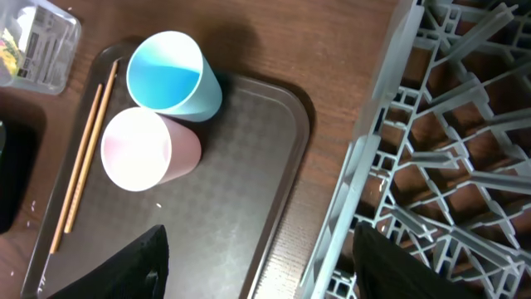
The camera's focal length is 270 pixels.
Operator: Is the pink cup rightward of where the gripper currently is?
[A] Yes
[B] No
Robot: B
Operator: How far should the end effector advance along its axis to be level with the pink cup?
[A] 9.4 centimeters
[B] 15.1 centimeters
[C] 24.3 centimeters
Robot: B
